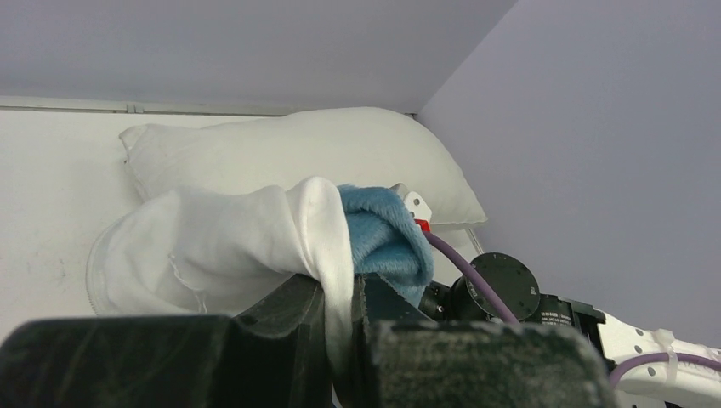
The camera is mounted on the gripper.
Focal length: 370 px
[INFO] farther item, the spot at pixel (79, 218) vs the spot at pixel (502, 138): the spot at pixel (502, 138)
[INFO] the spot at pixel (151, 77)-to-spot at pixel (583, 192) depth gap: 134 mm
[INFO] the spot at pixel (291, 58) ↔ the spot at pixel (502, 138) distance: 547 mm
[INFO] viewer distance to the spot at pixel (291, 58): 741 mm
[INFO] depth to the spot at pixel (387, 62): 867 mm
[INFO] estimated depth of the spot at pixel (28, 231): 498 mm
